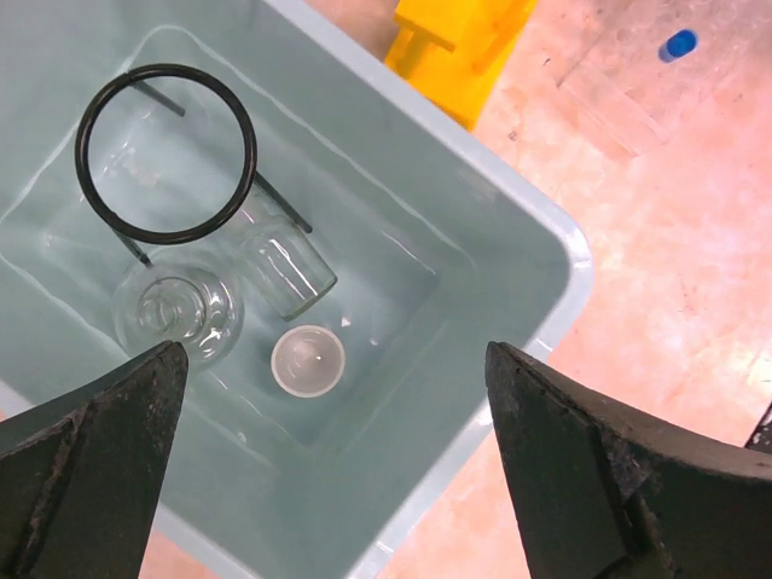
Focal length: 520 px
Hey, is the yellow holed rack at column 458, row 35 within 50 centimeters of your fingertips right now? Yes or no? Yes.
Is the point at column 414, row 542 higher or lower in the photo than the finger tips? Lower.
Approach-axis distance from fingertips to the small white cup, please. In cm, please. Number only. 12
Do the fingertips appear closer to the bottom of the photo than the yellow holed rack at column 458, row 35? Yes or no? Yes.
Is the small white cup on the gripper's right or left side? left
